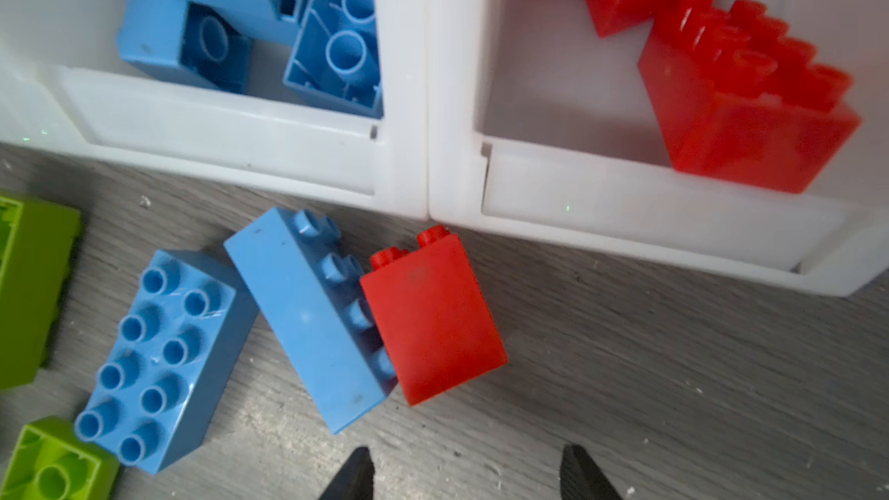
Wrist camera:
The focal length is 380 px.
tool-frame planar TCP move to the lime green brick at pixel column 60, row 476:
15.0 centimeters left, then 4.7 centimeters down
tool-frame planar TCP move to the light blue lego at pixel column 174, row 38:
8.7 centimeters left, then 8.8 centimeters up
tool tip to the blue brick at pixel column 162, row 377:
10.7 centimeters
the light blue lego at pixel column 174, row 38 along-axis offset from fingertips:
6.8 centimeters
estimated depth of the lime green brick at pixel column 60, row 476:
14.0 centimeters
